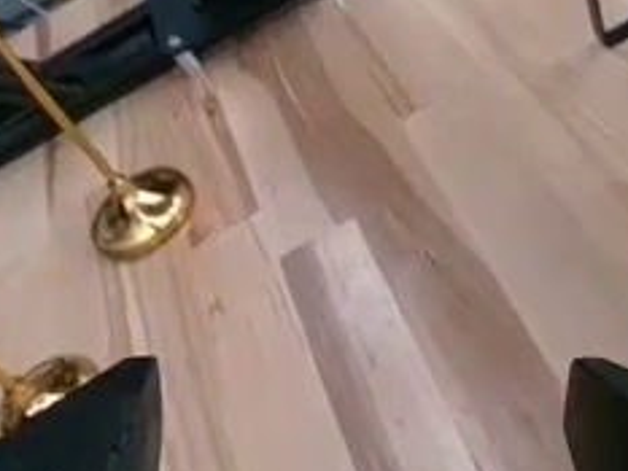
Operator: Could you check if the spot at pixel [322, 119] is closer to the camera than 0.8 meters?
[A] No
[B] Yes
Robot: B
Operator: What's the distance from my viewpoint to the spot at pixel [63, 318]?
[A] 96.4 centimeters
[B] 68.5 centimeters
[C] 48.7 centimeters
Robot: C
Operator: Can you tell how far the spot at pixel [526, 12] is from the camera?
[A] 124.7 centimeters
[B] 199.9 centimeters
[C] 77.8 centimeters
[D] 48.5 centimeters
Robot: D
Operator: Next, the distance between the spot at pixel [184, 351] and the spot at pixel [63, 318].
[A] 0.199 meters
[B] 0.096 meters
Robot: B
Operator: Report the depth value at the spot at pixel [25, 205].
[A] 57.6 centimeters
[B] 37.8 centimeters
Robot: A
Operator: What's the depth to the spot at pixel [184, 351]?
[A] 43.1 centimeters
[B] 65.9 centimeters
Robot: A
